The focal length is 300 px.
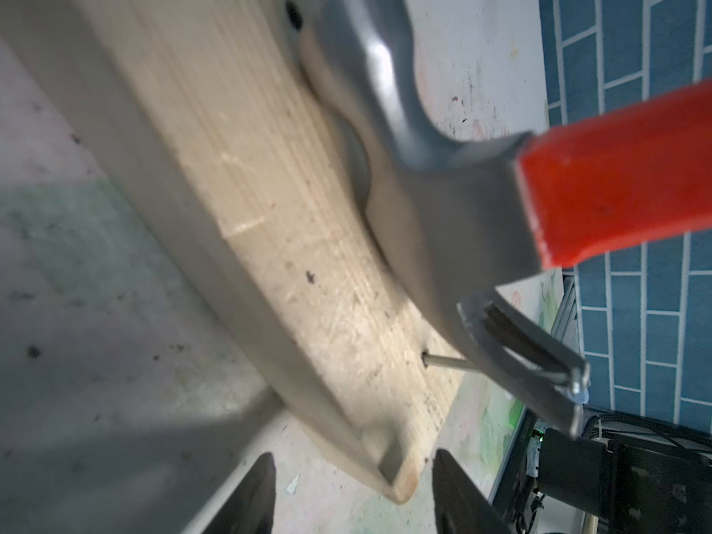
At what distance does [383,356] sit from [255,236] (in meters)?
0.05

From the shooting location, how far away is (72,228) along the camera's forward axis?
71 millimetres

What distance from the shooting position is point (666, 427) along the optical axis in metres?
0.51

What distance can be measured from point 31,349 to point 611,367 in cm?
73.0

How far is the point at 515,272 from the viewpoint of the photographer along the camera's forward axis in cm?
6.5

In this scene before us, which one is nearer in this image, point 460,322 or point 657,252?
point 460,322

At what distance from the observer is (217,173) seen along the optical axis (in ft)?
0.19

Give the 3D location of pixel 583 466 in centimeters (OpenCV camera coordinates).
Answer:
(21.4, 17.5, 27.1)

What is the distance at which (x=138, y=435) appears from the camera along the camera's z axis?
0.08m

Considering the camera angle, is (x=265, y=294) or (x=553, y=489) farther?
(x=553, y=489)

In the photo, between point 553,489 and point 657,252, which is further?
point 657,252

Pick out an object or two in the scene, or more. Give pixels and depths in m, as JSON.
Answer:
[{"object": "wood block", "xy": [259, 186], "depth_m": 0.063}, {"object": "nail", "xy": [448, 363], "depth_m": 0.106}]

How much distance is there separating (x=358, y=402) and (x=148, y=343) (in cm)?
5.9

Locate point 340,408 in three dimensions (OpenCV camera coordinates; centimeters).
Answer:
(-0.4, 3.6, 7.8)

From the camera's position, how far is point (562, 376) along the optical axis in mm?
79

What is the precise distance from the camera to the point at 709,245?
15.61 inches

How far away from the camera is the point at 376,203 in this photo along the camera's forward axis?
0.08 metres
